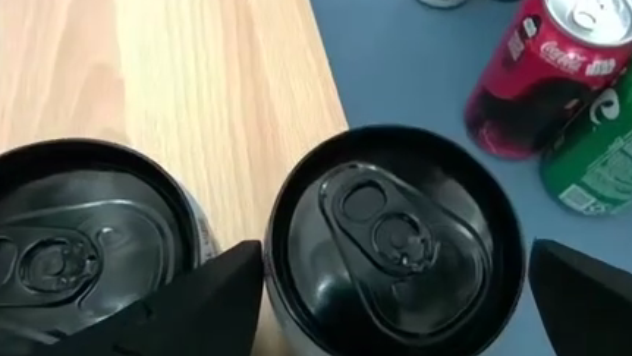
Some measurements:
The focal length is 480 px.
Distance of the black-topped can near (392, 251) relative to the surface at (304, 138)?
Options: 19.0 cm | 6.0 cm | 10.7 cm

19.0 cm

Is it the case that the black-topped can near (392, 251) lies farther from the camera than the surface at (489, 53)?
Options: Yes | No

No

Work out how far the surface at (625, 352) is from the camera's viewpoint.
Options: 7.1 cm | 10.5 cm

7.1 cm

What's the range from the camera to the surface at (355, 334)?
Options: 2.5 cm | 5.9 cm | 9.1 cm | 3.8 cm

9.1 cm

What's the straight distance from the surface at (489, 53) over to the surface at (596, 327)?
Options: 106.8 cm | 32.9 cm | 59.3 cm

32.9 cm

